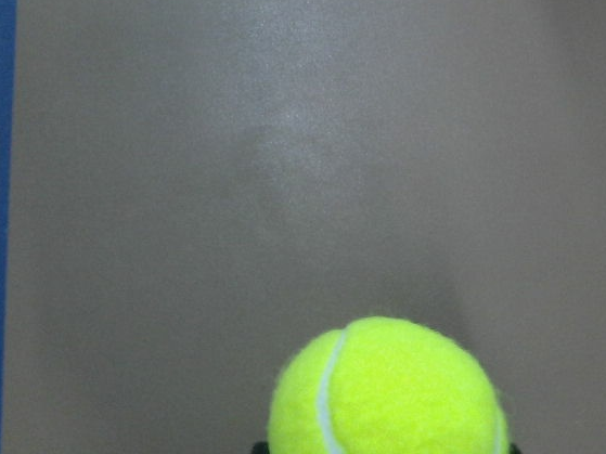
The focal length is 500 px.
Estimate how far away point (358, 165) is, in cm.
20.7
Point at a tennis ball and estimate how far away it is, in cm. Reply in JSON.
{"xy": [378, 386], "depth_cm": 13.0}
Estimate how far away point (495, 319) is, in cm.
19.5
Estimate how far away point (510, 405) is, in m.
0.187
